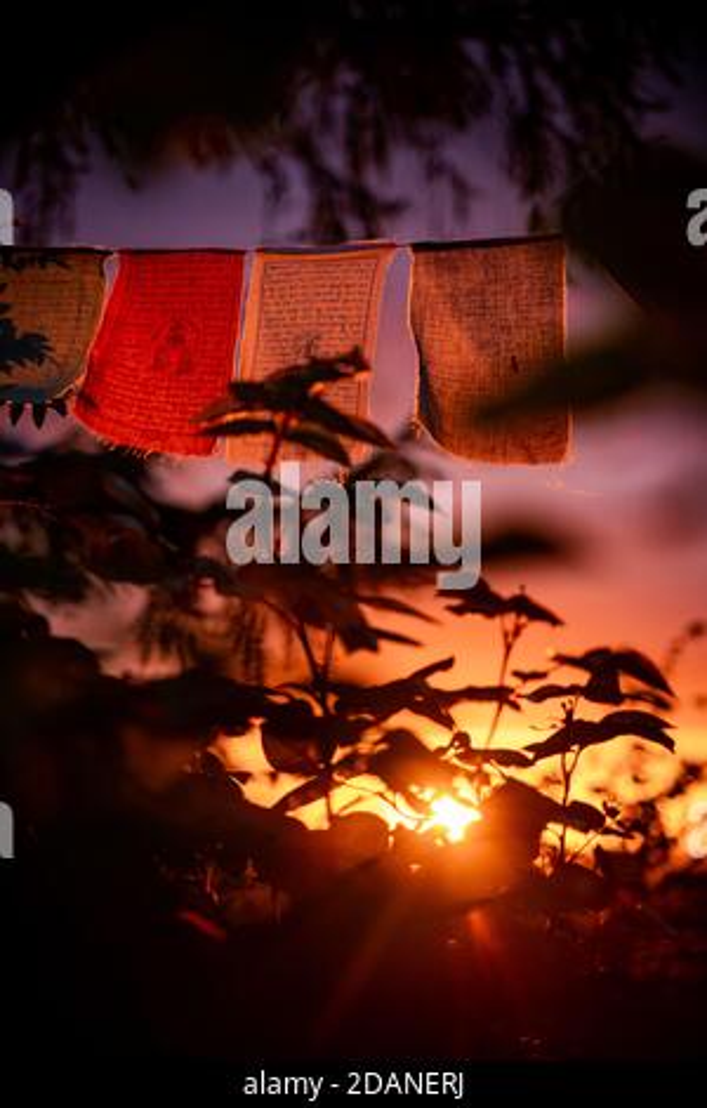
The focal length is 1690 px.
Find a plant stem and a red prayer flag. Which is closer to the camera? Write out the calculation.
Plant stem: pixel (503, 673), depth ≈ 156.1 cm
Red prayer flag: pixel (163, 350), depth ≈ 187.1 cm
Compare the depths: 156.1 < 187.1
Answer: plant stem
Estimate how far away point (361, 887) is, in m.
1.172
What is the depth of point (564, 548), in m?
0.711
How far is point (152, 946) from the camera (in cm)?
118.5
